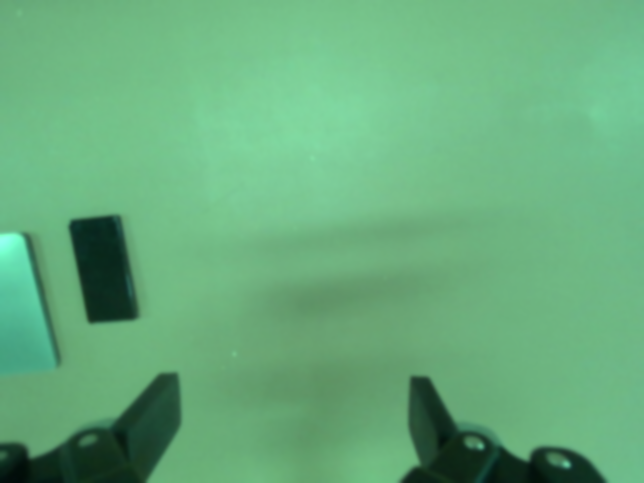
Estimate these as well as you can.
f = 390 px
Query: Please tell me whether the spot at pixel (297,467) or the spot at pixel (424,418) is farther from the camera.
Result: The farther one is the spot at pixel (297,467).
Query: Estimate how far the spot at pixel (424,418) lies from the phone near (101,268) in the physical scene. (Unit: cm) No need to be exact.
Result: That's roughly 56 cm.
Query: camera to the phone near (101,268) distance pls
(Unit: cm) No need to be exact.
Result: 56 cm.
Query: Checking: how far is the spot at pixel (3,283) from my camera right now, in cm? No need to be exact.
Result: 56 cm, roughly.
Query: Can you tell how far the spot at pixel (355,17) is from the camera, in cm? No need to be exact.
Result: Looks like 51 cm.
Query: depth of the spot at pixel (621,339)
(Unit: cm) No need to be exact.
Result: Close to 59 cm.
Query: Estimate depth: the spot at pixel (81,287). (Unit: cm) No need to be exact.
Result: Depth: 57 cm.
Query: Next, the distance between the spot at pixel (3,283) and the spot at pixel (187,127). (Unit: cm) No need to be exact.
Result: My estimate is 35 cm.
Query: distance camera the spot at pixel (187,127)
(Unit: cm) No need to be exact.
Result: I'd say 53 cm.
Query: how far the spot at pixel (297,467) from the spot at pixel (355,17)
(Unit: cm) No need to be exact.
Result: Approximately 68 cm.
